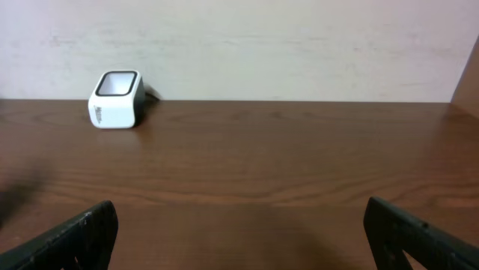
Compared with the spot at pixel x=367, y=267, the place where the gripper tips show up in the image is higher.
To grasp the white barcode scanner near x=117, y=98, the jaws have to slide left.
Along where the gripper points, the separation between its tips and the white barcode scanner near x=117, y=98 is 369 millimetres.
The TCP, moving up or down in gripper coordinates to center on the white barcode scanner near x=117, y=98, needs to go 57 millimetres down.
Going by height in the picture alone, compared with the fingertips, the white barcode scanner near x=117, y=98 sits higher.
